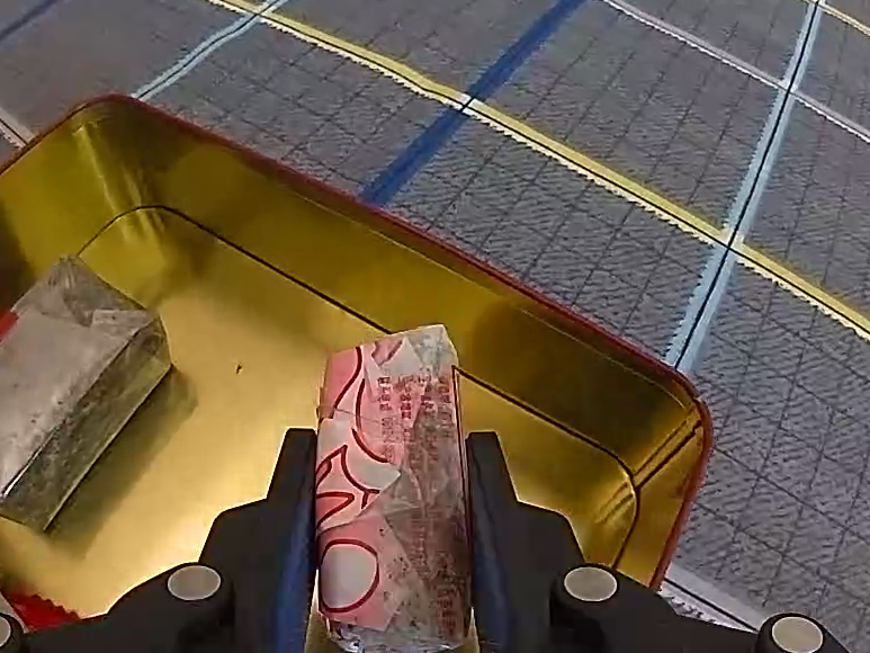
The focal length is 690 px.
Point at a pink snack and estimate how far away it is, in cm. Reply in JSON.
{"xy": [393, 553], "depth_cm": 9.3}
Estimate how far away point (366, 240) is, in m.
0.158
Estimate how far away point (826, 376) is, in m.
0.181
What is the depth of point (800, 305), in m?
0.196
